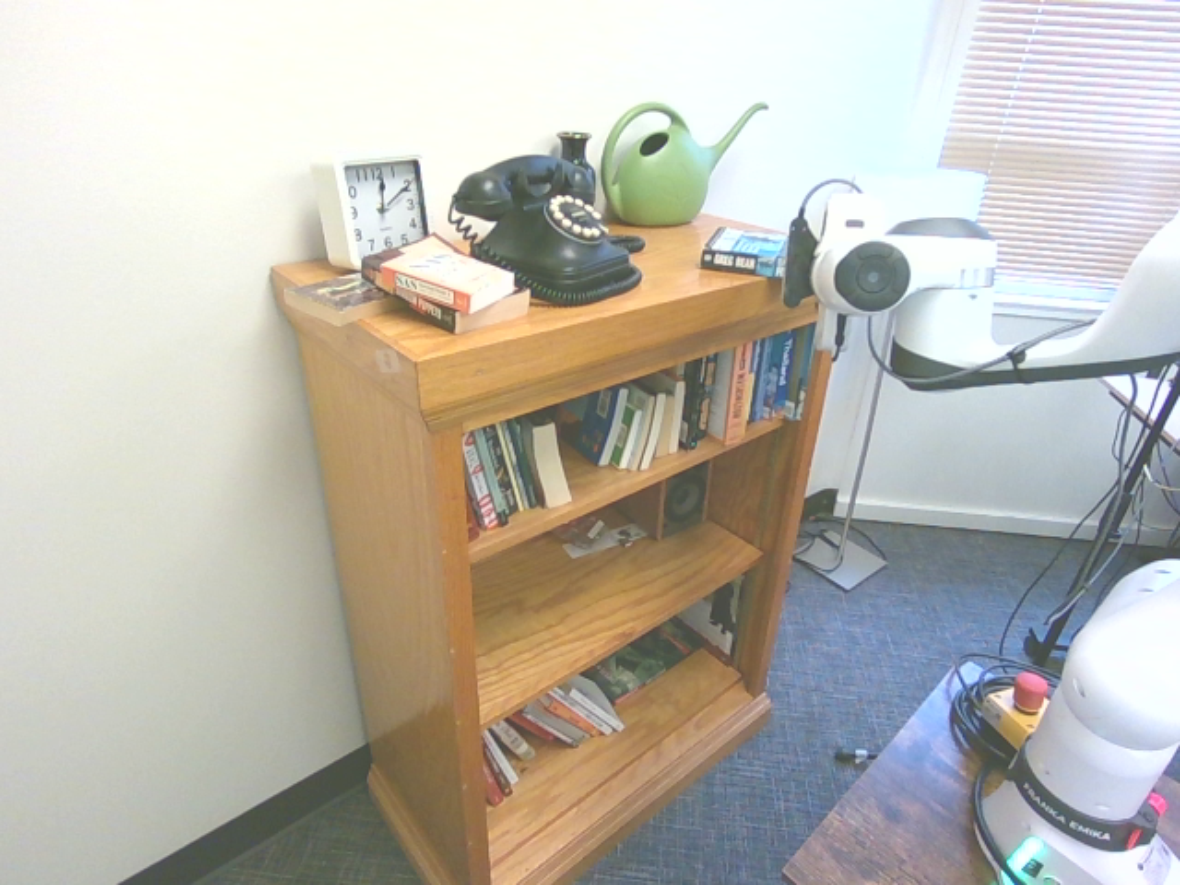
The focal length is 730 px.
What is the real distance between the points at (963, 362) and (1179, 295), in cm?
19.2
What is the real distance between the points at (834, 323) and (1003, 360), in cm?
22.5
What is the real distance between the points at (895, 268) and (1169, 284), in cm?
21.3
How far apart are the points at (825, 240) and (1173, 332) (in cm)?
35.6
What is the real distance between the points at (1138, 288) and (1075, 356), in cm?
7.8
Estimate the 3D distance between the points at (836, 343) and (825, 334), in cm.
2.3
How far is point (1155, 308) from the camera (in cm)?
59.0
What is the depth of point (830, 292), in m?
0.75
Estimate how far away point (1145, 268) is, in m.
0.59
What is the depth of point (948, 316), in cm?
74.2
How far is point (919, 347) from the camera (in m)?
0.76
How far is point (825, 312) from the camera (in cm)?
90.2
